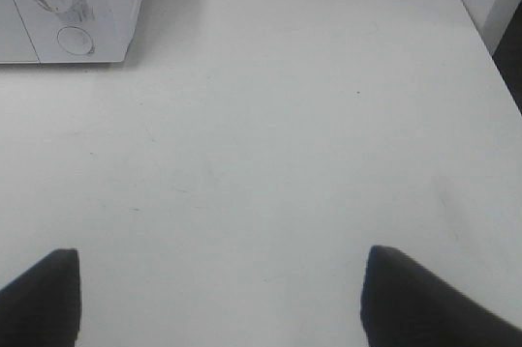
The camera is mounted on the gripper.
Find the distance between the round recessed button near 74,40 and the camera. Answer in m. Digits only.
0.501
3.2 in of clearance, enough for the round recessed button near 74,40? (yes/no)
Yes
